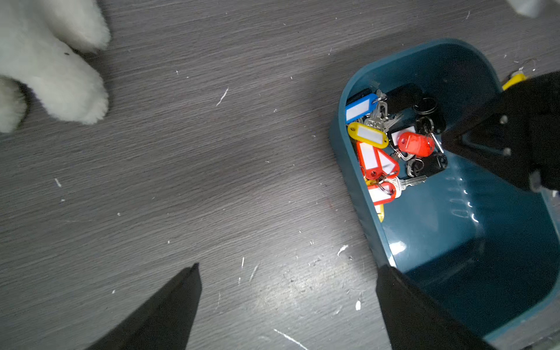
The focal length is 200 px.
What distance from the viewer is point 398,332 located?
8.0cm

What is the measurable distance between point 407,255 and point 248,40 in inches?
11.89

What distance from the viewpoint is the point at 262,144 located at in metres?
0.225

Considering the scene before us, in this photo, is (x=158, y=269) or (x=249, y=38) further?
(x=249, y=38)

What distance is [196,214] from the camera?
0.696 feet

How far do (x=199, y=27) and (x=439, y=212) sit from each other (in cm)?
35.3

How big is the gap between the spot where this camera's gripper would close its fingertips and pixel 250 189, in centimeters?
13.3

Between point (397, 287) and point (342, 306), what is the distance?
173 mm

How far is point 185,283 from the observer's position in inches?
3.31

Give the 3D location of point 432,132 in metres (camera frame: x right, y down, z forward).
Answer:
(0.174, -0.040, 0.230)

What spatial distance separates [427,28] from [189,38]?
0.301 metres

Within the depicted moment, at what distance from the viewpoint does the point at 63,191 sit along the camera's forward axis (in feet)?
0.660

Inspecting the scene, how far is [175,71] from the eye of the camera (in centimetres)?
22.1

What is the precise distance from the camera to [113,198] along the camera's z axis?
8.08 inches

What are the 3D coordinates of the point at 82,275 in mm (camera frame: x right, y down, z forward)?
(-204, 101, 197)

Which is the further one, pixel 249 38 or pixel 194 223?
pixel 249 38

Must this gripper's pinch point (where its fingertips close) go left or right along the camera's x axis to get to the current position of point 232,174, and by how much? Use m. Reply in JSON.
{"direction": "left", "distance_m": 0.057}

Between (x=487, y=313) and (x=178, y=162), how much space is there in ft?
1.083

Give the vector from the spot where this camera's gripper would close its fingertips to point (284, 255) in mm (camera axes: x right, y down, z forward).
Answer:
(0, 39, 123)

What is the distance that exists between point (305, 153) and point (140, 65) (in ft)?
0.681

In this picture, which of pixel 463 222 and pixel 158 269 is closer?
pixel 158 269

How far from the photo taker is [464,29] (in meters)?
0.261

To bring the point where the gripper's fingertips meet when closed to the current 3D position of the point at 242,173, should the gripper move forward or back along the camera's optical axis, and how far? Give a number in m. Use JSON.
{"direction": "forward", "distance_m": 0.125}

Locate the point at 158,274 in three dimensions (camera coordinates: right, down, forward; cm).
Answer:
(-13.1, 10.3, 20.4)

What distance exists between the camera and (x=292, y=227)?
221 millimetres
